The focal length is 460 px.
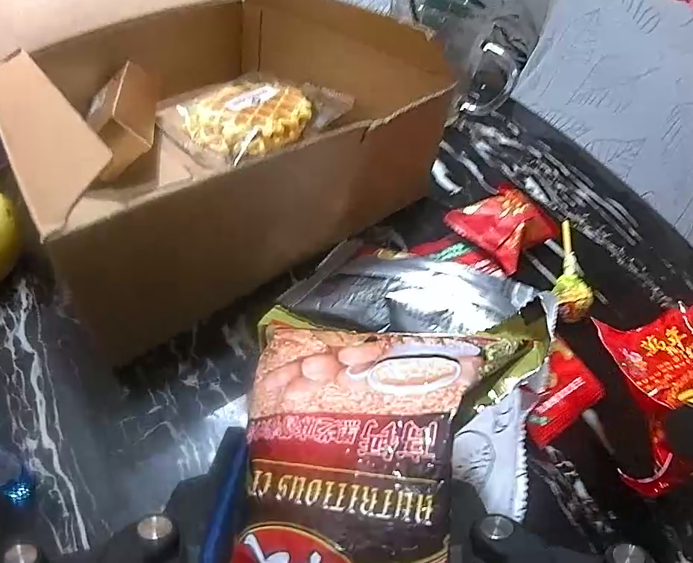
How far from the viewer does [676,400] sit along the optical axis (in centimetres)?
14.3

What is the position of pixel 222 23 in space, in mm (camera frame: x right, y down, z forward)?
(-106, -234, 353)

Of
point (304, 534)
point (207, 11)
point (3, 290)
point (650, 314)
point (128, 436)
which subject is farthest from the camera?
point (207, 11)

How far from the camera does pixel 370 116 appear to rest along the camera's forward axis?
315 mm

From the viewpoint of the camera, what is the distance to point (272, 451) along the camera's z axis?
0.302 ft

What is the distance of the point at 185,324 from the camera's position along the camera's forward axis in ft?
0.703

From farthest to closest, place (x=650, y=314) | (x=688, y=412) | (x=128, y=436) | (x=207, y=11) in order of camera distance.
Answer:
(x=207, y=11) → (x=650, y=314) → (x=128, y=436) → (x=688, y=412)

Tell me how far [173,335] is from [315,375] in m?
0.132

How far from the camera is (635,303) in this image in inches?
10.97

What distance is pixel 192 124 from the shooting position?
0.311 m

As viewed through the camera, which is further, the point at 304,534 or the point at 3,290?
the point at 3,290

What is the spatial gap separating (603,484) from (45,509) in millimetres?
265

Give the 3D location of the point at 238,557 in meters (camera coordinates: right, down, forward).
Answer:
(-0.022, 0.057, 0.081)

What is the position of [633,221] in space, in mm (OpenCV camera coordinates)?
(256, -59, 349)

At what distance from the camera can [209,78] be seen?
38.4cm

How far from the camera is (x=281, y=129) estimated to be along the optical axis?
303 millimetres

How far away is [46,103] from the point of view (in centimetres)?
18.7

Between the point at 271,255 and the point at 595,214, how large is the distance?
0.906ft

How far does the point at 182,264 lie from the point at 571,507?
8.29 inches

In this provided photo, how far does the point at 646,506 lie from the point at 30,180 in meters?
0.328

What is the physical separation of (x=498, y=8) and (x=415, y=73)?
2.107m

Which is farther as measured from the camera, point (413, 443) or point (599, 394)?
point (599, 394)
